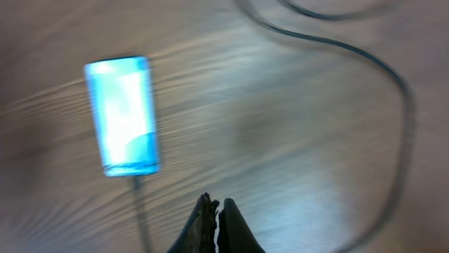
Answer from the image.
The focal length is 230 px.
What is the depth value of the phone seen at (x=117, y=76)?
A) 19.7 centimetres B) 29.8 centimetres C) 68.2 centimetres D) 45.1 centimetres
B
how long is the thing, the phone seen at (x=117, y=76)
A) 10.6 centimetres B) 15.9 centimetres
B
